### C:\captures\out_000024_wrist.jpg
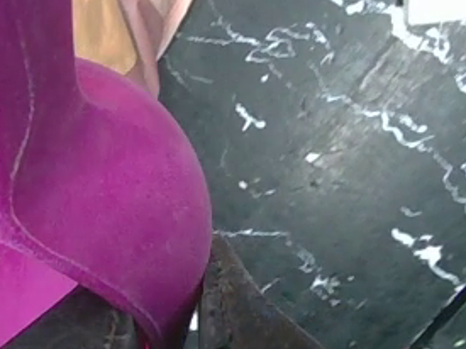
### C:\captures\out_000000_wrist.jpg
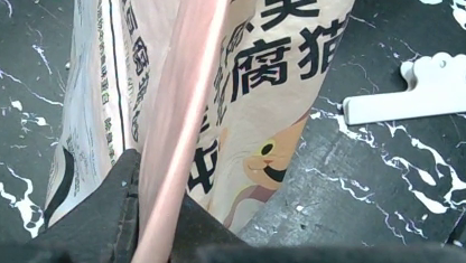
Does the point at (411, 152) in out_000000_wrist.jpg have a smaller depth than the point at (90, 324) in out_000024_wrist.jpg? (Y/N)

N.

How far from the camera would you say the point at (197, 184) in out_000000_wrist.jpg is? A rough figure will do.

0.17 m.

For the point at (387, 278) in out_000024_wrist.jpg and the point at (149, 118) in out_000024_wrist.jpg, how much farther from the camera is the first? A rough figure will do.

0.25 m.

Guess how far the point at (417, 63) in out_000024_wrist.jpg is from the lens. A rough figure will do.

0.34 m.

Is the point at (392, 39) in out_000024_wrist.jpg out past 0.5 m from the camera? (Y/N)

N.

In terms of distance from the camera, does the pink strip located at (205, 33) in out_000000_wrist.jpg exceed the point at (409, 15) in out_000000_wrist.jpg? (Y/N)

N.

